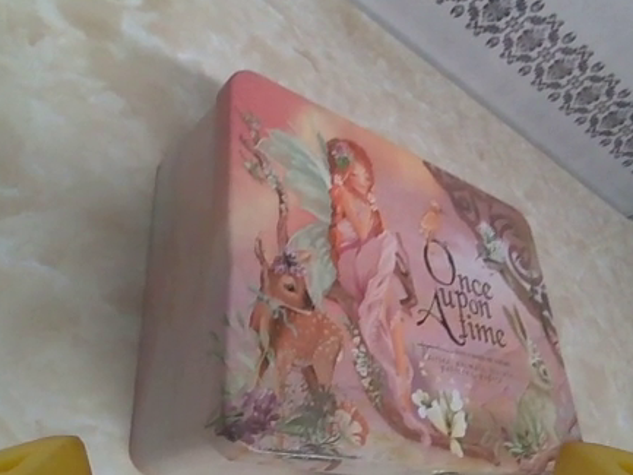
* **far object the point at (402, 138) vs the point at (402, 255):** The point at (402, 138)
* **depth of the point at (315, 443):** 21.1 centimetres
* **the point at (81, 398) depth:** 24.8 centimetres
